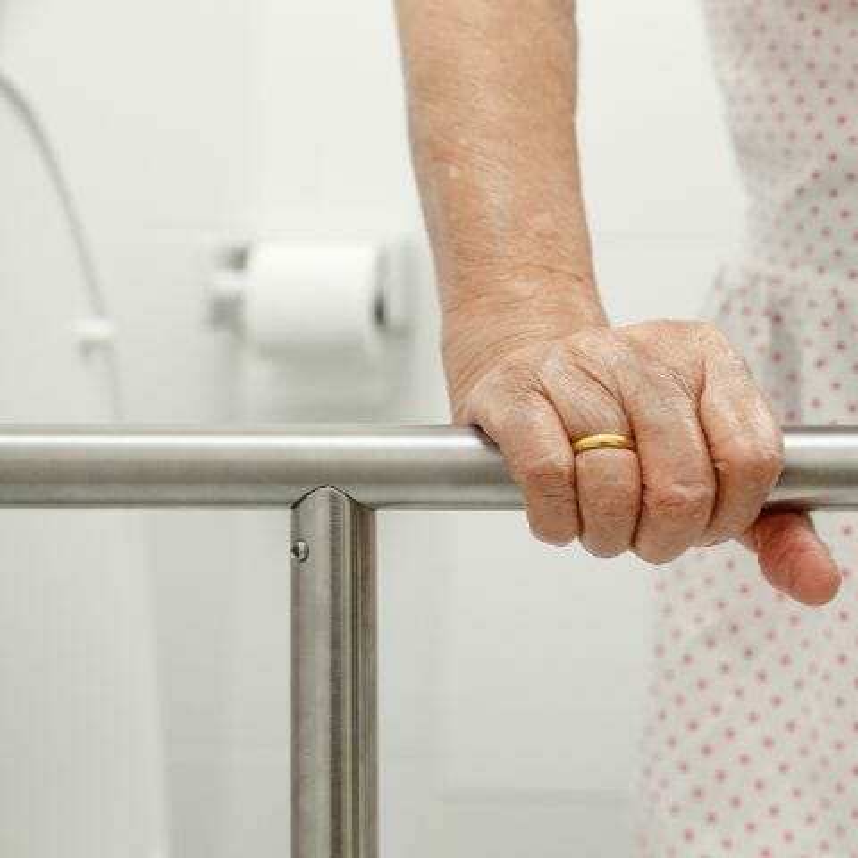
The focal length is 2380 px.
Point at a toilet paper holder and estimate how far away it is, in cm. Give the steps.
Pixel: (238, 272)
Edge pixels: (206, 283), (408, 279)
Size in the image = √((408 − 206)² + (283 − 279)²) = 202 px
True size ≈ 14.8 cm
Distance from the camera = focal length × true size / size in the image = 2380 × 14.8 / 202 = 174.4 cm
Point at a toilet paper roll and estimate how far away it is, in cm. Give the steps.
Pixel: (313, 301)
Edge pixels: (242, 299), (381, 301)
Size in the image = √((381 − 242)² + (301 − 299)²) = 139 px
True size ≈ 9.9 cm
Distance from the camera = focal length × true size / size in the image = 2380 × 9.9 / 139 = 169.5 cm
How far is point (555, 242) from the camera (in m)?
0.964
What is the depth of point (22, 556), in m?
1.224
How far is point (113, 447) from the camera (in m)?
0.798
